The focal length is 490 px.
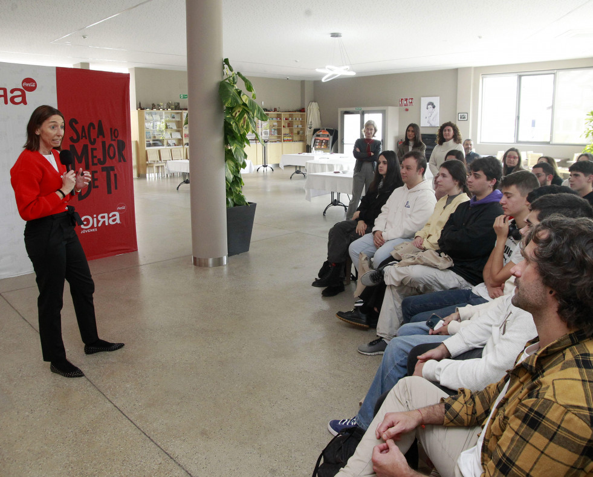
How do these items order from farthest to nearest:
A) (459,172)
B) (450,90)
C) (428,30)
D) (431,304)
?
(450,90) > (428,30) > (459,172) > (431,304)

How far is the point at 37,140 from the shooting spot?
2.69 m

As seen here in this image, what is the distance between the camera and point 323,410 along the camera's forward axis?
97.8 inches

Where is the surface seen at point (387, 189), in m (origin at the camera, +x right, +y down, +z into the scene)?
(0.80, -0.43, 4.30)

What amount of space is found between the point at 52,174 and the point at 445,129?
5.35m

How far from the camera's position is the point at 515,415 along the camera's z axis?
1.13 meters

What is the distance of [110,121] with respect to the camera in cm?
510

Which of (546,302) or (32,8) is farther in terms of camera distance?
(32,8)

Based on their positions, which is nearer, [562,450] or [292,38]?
[562,450]

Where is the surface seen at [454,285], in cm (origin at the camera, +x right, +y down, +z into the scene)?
(94, 28, 294)

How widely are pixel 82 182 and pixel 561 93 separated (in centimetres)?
1277

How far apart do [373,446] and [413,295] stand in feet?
5.09

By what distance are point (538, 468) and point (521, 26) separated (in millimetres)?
8857

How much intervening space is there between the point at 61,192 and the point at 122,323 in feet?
4.06

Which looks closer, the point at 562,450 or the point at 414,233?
the point at 562,450

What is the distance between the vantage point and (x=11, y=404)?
2535 millimetres

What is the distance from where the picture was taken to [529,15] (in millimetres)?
7418

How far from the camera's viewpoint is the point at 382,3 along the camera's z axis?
22.3 ft

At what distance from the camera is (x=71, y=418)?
241 cm

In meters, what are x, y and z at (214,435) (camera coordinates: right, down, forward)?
(-0.38, 0.92, 2.28)

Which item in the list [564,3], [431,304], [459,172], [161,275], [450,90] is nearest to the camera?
[431,304]

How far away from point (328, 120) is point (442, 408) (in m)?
16.6

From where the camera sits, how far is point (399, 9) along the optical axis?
713 centimetres
